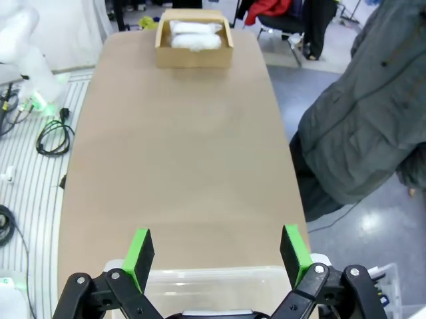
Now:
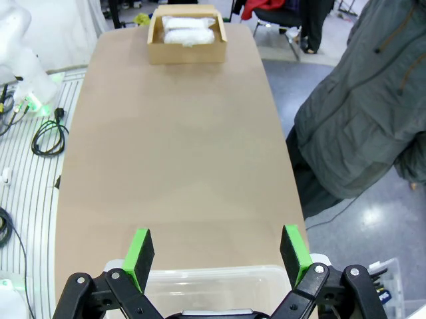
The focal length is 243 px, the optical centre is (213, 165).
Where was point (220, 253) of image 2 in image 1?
[224, 254]
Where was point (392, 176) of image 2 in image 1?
[392, 182]
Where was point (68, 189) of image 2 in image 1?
[73, 189]
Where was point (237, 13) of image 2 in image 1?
[241, 18]
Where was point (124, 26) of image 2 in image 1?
[128, 28]
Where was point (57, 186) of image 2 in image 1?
[62, 186]
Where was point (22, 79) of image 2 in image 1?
[28, 78]
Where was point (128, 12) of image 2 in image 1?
[132, 14]
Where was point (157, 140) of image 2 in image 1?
[163, 143]
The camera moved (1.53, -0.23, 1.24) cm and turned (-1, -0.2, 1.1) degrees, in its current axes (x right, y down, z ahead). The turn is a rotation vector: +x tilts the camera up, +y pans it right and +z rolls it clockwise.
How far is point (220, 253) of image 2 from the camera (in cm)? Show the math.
In image 1: (224, 254)
Lens distortion: too large to triangulate
Estimated depth ≈ 49.8 cm
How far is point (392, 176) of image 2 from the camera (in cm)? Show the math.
In image 1: (392, 182)
Lens distortion: too large to triangulate
Estimated depth ≈ 171.3 cm
